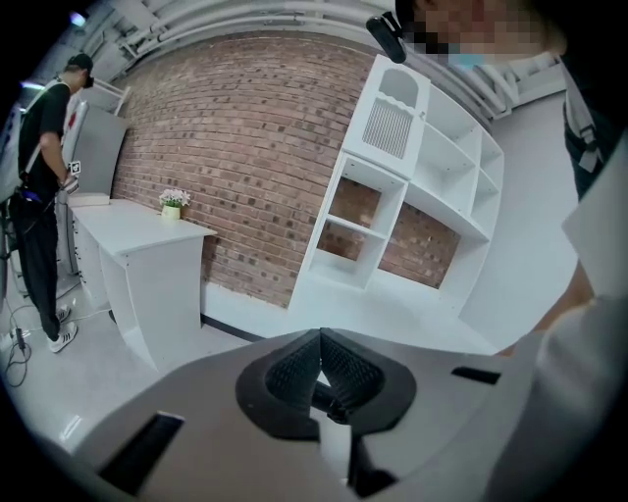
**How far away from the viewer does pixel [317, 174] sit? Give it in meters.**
About 0.767 metres.

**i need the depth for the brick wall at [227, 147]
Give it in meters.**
Roughly 0.714 metres from the viewpoint.

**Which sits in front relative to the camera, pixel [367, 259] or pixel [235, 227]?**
Pixel [367, 259] is closer.

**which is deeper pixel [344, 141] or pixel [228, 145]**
My answer is pixel [228, 145].

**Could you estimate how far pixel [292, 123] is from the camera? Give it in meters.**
It's about 0.694 metres away.

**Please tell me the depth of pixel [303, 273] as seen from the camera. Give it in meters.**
Estimated at 0.566 metres.

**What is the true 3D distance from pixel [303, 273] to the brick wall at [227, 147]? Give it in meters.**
My estimate is 0.879 metres.

